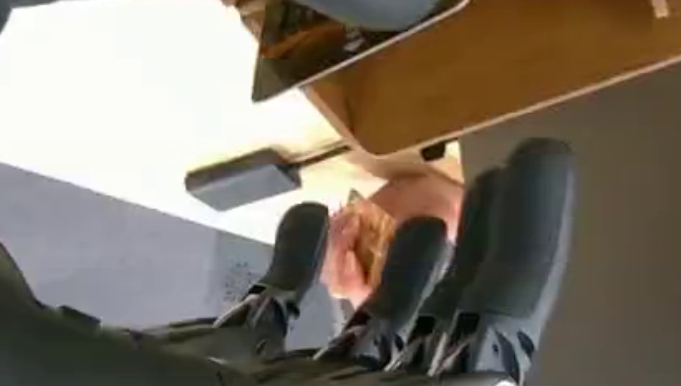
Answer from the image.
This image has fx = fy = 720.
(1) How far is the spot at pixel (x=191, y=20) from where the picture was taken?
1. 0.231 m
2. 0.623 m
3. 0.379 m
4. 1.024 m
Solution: 3
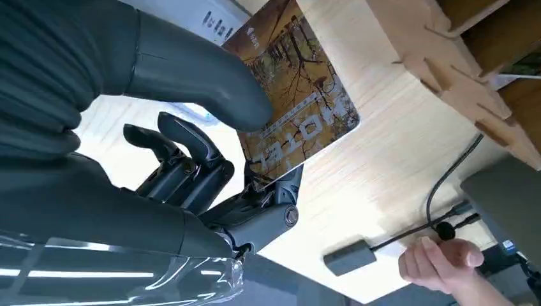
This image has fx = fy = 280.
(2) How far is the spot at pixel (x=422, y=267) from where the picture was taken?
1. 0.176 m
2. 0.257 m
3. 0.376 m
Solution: 3
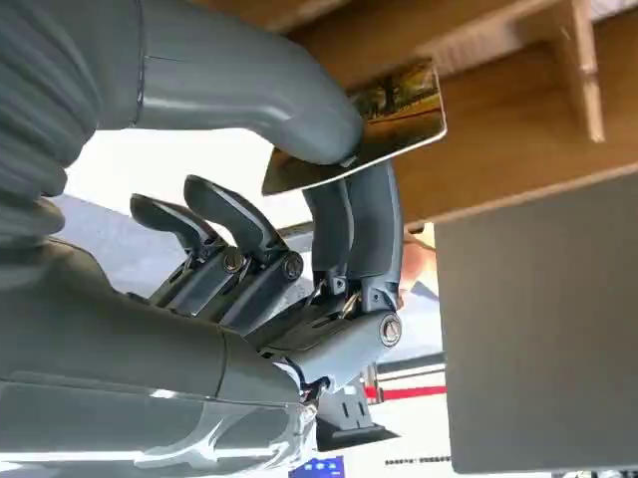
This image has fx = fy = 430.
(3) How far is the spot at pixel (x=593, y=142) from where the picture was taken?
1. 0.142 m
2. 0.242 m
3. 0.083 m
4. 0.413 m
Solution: 1
